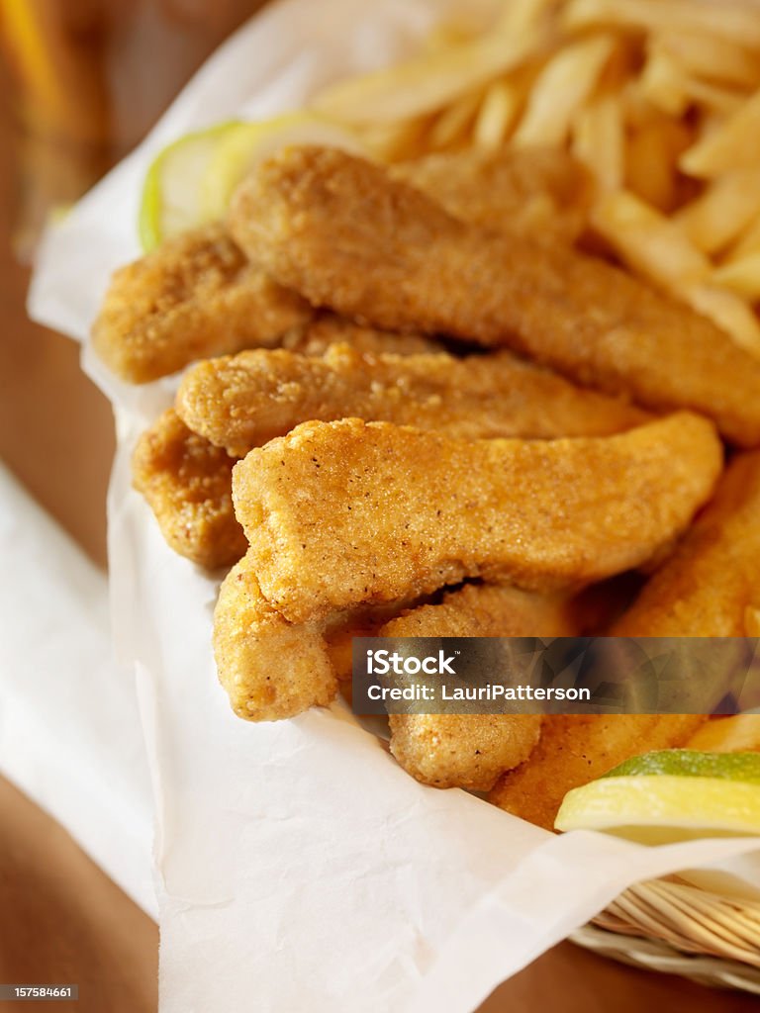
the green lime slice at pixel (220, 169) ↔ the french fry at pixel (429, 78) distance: 63 mm.
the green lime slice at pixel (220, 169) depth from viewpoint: 365 mm.
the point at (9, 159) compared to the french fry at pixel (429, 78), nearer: The french fry at pixel (429, 78).
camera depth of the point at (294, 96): 411 mm.
